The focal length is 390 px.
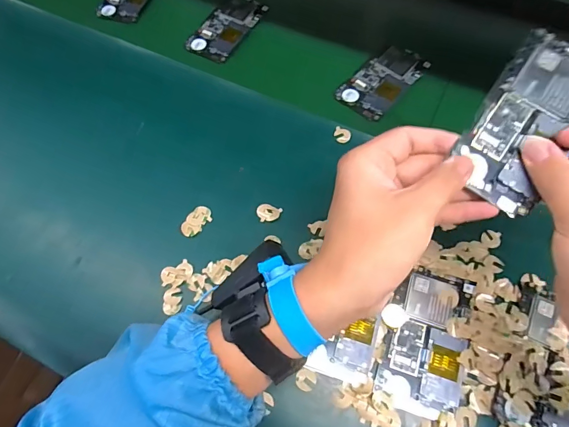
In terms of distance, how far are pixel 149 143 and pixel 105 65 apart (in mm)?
134

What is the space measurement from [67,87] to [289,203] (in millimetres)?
322

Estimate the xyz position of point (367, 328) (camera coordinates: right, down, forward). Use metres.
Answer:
(0.073, 0.102, 0.348)

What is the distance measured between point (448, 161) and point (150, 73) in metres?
0.377

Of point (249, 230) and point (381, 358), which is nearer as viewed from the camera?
point (381, 358)

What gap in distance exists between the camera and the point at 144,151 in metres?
0.439

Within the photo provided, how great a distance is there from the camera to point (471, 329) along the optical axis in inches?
13.64

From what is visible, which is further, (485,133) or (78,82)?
(78,82)

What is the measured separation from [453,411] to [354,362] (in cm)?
8.6

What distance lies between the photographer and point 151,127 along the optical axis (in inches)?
17.72

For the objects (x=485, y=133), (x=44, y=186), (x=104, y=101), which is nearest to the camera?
(x=485, y=133)

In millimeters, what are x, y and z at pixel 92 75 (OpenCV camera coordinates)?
(-244, -175, 478)

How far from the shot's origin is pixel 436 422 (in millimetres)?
319

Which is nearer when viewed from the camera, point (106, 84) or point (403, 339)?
point (403, 339)

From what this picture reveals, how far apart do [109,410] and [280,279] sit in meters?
0.148

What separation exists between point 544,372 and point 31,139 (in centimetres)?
57.2

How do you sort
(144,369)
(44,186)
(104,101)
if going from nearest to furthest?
(144,369), (44,186), (104,101)

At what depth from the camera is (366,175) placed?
0.253 metres

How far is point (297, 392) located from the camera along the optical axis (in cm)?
33.0

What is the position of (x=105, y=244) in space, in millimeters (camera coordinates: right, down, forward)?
(-186, 32, 393)

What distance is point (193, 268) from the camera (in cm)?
37.5

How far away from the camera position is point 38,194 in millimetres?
414

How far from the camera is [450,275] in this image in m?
0.370
